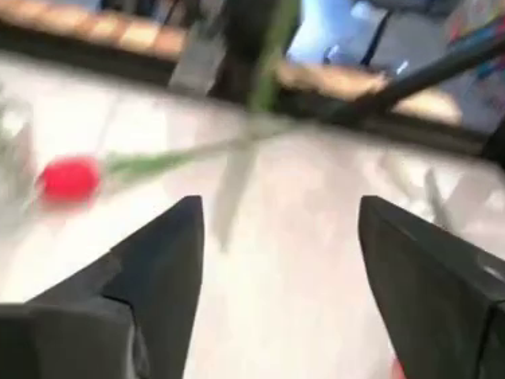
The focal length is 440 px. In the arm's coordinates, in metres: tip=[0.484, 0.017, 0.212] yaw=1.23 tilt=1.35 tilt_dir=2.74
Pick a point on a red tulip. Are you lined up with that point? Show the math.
Red tulip: pixel (70, 178)
Spot straight below the gripper: below the image
Gap right in the image ≈ -0.114 m
Gap up in the image ≈ 0.201 m
Image right, in the arm's axes = (cos(yaw), sin(yaw)) = (cos(1.23), sin(1.23)) = (0.334, 0.942)
Image up, in the arm's axes = (-sin(yaw), cos(yaw)) = (-0.942, 0.334)
Move = gap right × image right + gap up × image up = -0.114 × (0.334, 0.942) + 0.201 × (-0.942, 0.334) = (-0.227, -0.040) m
New position = tip + move = (0.484, 0.017) + (-0.227, -0.040) = (0.257, -0.023) m
Length of the move = √((-0.227)² + (-0.040)²) = 0.230 m
Lined up (within 0.02 m)? 0.230 ≥ 0.02, so no
